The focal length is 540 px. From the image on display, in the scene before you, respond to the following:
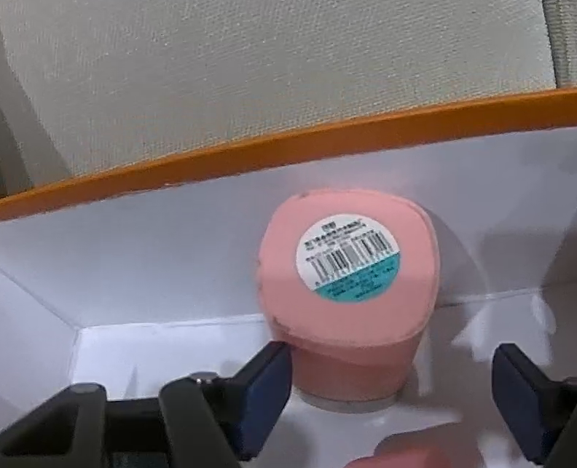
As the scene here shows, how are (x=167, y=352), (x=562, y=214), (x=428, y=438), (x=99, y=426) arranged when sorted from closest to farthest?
(x=99, y=426) → (x=562, y=214) → (x=428, y=438) → (x=167, y=352)

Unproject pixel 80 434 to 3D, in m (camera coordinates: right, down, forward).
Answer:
(-0.033, 0.030, 0.076)

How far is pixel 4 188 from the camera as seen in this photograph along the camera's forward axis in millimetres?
321

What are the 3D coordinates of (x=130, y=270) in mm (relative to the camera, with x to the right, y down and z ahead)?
(-65, 15, 217)

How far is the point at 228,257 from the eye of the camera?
0.661 ft

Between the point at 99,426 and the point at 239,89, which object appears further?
the point at 239,89

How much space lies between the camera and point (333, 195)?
6.37 inches

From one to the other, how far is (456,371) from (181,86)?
18.9 centimetres

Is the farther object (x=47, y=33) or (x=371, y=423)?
(x=47, y=33)

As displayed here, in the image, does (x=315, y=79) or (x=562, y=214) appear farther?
(x=315, y=79)

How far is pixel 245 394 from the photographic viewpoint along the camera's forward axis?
0.106m

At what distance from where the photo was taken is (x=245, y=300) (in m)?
0.225

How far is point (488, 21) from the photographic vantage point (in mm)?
229

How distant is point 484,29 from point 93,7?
7.72 inches

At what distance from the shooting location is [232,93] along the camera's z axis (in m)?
0.268

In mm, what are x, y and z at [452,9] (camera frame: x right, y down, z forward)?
(72, -105, 229)

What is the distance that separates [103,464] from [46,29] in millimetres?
262

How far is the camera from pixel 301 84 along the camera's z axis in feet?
0.854

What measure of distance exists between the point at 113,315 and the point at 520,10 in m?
0.239

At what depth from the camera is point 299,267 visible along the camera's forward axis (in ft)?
0.513

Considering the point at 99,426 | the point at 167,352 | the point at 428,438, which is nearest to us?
the point at 99,426

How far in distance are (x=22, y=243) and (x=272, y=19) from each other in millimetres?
151

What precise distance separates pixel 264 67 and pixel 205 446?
0.699ft
